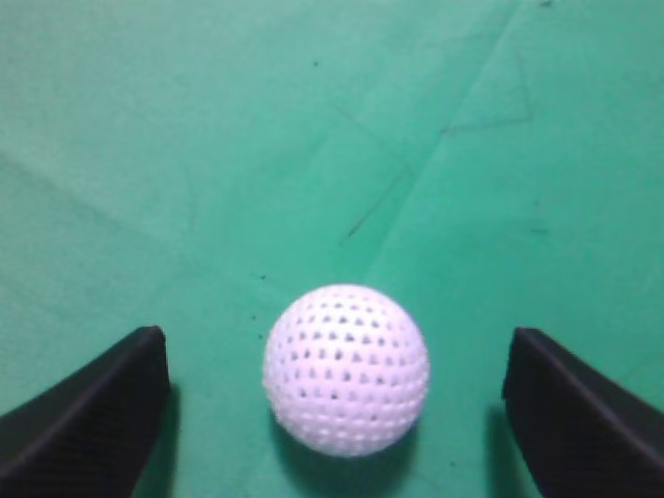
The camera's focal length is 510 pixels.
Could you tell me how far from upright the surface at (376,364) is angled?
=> 81 degrees
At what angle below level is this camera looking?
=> 80 degrees
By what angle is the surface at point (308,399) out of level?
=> 28 degrees
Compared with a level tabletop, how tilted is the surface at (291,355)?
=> 42 degrees
